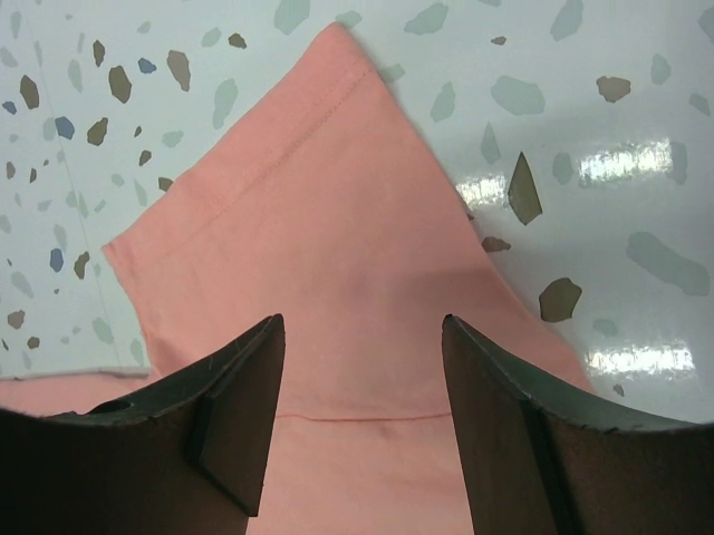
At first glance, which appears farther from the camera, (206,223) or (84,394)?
(84,394)

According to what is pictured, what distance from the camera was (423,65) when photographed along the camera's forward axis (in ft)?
0.571

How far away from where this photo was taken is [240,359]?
0.336 ft

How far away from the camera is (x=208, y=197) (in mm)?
222

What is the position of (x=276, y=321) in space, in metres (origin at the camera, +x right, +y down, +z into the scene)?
(-0.029, 0.015, 0.139)

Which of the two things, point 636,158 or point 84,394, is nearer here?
point 636,158

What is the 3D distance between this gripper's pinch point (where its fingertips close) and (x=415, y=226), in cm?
5.9

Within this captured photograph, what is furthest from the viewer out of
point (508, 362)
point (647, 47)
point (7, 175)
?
point (7, 175)

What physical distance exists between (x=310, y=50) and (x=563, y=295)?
5.78 inches

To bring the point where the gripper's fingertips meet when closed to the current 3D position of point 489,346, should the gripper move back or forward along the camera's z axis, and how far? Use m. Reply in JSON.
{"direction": "back", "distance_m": 0.036}

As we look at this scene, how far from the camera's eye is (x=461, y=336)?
12.2 centimetres

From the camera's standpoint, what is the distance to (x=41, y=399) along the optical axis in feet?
0.991

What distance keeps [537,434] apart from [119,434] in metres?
0.058

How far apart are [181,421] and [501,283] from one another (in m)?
0.141

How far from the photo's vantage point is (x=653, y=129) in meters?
0.151

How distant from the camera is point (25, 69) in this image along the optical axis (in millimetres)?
250

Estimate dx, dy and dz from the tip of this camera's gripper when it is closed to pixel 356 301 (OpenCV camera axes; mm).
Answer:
(-3, -5, 55)

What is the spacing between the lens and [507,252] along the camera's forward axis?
177 mm

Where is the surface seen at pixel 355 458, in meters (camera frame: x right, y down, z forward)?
(-0.005, 0.093, 0.221)

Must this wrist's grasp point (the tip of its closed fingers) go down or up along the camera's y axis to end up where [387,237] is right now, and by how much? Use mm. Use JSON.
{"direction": "up", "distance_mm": 34}

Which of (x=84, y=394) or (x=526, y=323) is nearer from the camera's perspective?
(x=526, y=323)

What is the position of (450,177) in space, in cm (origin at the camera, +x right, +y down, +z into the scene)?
(3.4, -3.9, 17.9)

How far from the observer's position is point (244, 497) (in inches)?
4.00

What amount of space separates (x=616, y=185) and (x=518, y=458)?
0.123 m

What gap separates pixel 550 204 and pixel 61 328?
0.976ft

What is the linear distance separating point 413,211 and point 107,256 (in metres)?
0.184

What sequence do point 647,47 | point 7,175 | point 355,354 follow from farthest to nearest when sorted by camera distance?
1. point 7,175
2. point 355,354
3. point 647,47
